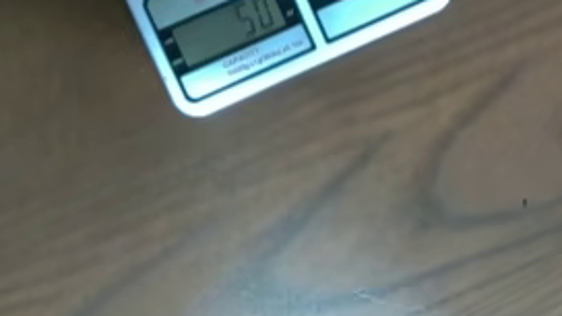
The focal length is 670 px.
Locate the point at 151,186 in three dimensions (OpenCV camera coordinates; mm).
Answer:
(-63, 14, 330)

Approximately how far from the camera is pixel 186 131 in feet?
1.092

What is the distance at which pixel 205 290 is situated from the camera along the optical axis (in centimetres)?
32.9

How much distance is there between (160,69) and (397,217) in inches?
5.44

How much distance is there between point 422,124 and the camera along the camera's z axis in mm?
343

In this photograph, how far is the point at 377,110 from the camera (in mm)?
342

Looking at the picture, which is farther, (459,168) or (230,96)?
(459,168)

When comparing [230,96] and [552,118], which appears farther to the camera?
[552,118]

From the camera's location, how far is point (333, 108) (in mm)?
340

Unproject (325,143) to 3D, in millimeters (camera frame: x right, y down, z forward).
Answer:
(23, -8, 339)

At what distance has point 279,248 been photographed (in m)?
0.333

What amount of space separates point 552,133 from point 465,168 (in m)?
0.051

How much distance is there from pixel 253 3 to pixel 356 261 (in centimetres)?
13.6

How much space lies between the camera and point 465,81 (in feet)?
1.139

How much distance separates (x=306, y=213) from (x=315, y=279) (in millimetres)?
33

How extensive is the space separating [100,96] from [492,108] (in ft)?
0.656

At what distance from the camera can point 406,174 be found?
13.43 inches

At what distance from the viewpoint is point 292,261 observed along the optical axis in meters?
0.333

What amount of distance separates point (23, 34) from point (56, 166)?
67 millimetres

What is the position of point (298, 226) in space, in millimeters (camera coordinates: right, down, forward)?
(9, 33, 335)
